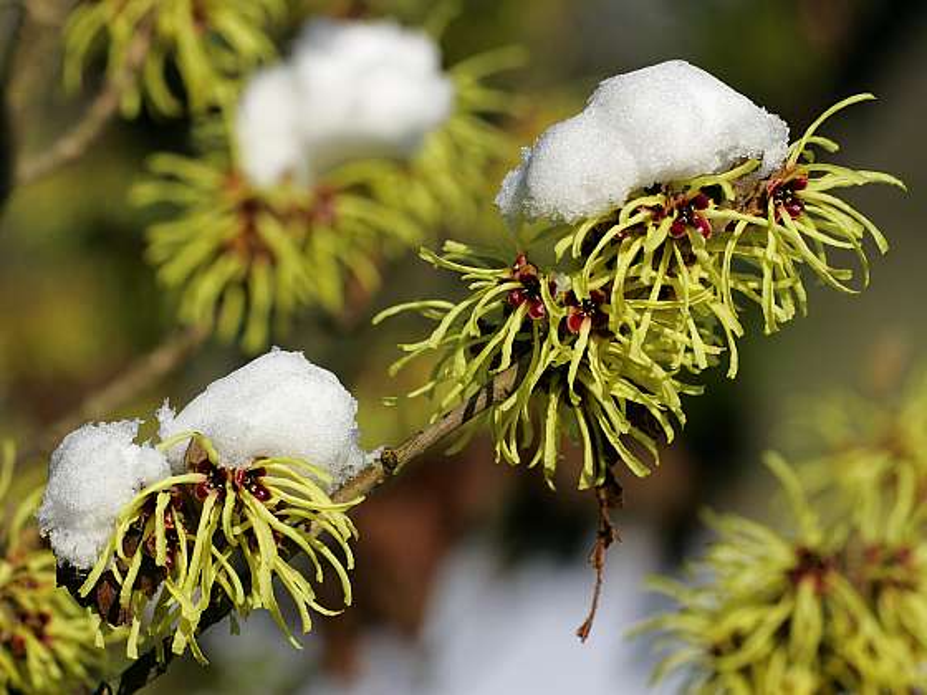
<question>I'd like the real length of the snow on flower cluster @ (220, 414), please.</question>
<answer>45 millimetres</answer>
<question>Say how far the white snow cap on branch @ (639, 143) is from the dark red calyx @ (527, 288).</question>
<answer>25 millimetres</answer>
